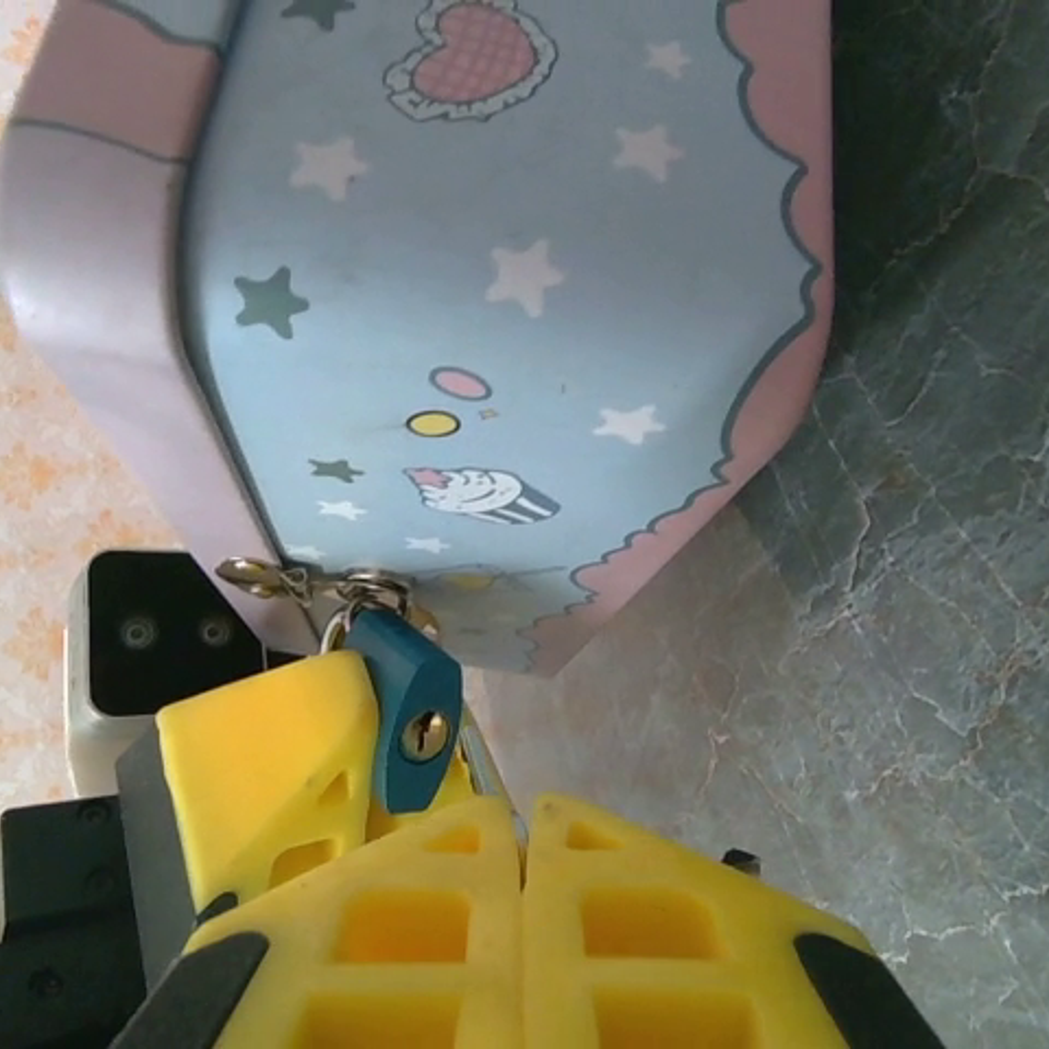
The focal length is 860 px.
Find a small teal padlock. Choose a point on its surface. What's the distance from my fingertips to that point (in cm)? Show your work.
Where the fingertips would meet: pixel (532, 838), depth ≈ 9.3 cm
Small teal padlock: pixel (416, 678), depth ≈ 12.6 cm
Forward = object depth - fingertip depth = 12.6 - 9.3 = 3.3 cm
Right of the fingertips ≈ -1.7 cm
Down from the fingertips ≈ -1.1 cm
Distance = sqrt(forward^2 + right^2 + down^2) = sqrt(3.3^2 + (-1.7)^2 + (-1.1)^2) = 3.9 cm
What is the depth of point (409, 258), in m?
0.08
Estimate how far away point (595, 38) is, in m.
0.08
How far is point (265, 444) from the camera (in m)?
0.10
